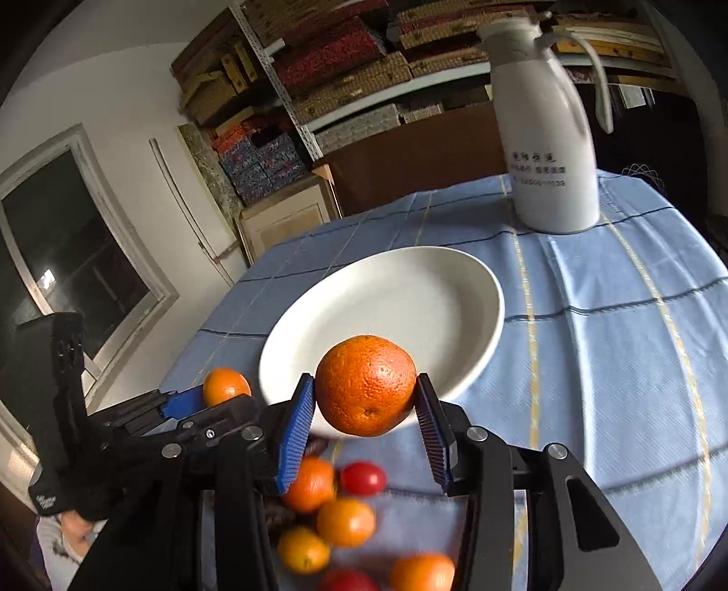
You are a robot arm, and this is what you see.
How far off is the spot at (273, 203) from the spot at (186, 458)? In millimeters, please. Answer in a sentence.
The distance is about 1437 mm.
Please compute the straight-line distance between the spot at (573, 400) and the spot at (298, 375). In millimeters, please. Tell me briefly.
approx 261 mm
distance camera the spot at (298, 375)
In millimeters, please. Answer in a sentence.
It's 289 mm away.
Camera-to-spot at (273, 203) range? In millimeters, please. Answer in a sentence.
The depth is 1302 mm.
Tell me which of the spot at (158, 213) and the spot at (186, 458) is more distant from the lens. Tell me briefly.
the spot at (158, 213)
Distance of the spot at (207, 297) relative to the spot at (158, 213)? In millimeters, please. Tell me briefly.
roughly 535 mm
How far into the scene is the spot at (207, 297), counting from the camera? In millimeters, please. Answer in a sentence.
It's about 1332 mm away.
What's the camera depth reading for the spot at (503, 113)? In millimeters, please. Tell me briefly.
About 268 mm.
